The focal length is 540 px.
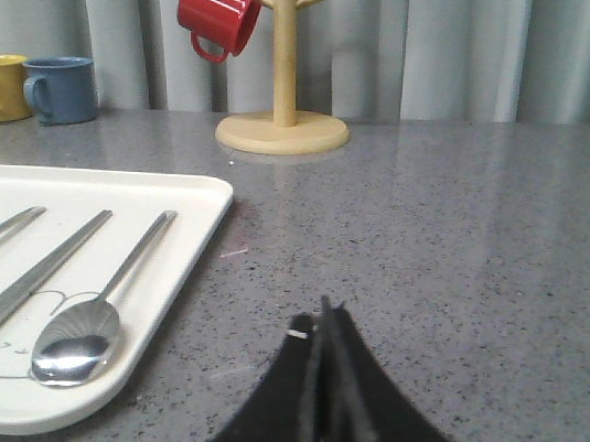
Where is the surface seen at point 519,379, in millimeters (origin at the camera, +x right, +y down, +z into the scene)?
(102, 72, 246)

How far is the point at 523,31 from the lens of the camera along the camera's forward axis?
618 millimetres

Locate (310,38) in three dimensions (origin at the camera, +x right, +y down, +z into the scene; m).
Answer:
(0.019, -0.226, 0.664)

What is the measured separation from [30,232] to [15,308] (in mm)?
95

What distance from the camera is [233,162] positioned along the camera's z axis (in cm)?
52.4

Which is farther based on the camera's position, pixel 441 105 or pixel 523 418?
pixel 441 105

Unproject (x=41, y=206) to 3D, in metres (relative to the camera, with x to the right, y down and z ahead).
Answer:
(-0.189, -0.011, 0.415)

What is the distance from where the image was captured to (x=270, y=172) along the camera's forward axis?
1.635 feet

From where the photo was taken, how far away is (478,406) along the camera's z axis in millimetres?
231

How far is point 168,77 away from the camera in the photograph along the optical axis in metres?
0.70

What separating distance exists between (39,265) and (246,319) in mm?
136

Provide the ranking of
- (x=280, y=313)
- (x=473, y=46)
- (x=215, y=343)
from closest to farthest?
(x=215, y=343) < (x=280, y=313) < (x=473, y=46)

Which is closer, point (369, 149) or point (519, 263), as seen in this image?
point (519, 263)

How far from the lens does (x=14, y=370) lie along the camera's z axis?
0.824 feet

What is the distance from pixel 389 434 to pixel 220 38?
0.54m

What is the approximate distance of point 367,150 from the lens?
22.14 inches

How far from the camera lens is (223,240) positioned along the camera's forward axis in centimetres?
36.9

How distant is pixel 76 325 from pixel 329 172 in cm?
28.8

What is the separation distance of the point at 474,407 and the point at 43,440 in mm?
173

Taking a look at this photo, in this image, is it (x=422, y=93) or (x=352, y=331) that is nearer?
(x=352, y=331)

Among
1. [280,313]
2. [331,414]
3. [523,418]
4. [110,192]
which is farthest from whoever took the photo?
[110,192]

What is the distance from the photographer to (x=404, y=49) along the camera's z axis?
649 millimetres

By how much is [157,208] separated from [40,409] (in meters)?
0.20
